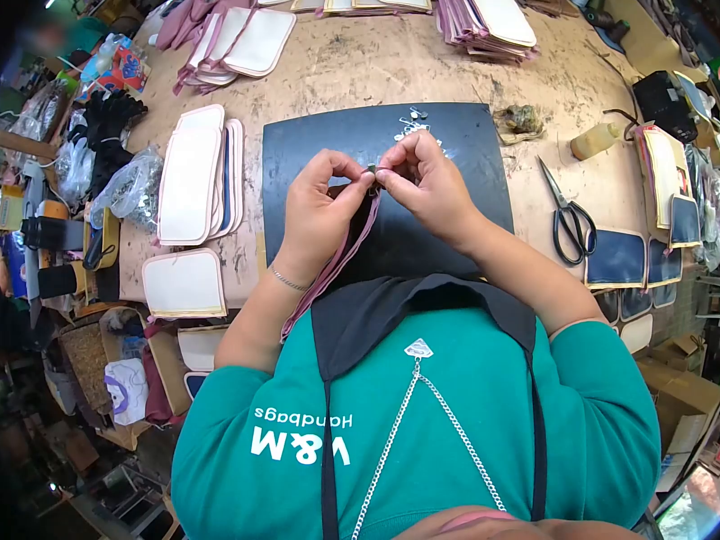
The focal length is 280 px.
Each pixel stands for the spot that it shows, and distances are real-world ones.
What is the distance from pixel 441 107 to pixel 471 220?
26.9cm

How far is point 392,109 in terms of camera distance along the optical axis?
40.6 cm

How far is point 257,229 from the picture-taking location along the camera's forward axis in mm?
456

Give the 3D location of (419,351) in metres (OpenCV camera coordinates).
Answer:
(0.050, 0.070, 0.225)

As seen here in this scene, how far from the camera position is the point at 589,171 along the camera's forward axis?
39.2 centimetres

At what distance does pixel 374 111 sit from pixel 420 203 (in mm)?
249

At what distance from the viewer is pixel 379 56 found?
1.398ft

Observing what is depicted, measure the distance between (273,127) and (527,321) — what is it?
0.482 meters

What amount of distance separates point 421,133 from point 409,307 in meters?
0.167

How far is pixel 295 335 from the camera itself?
28.9 cm

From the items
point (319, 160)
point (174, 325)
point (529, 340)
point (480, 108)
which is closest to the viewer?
point (529, 340)

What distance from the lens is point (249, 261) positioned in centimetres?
46.0

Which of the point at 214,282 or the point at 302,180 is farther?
the point at 214,282

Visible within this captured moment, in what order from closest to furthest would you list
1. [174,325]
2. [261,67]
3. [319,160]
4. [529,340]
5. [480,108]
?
1. [529,340]
2. [319,160]
3. [480,108]
4. [261,67]
5. [174,325]

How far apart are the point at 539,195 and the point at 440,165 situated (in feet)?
0.976

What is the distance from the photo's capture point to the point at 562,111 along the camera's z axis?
39.4 cm

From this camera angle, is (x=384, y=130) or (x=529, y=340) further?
(x=384, y=130)

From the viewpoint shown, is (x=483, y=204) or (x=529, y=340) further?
(x=483, y=204)

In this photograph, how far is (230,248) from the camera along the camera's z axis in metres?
0.460

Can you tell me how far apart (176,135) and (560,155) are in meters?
0.764

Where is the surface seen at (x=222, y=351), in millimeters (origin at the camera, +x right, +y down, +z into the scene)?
(-182, 106, 321)

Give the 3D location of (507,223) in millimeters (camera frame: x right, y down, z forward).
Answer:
(235, -75, 395)

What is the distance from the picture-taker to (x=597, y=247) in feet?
1.265
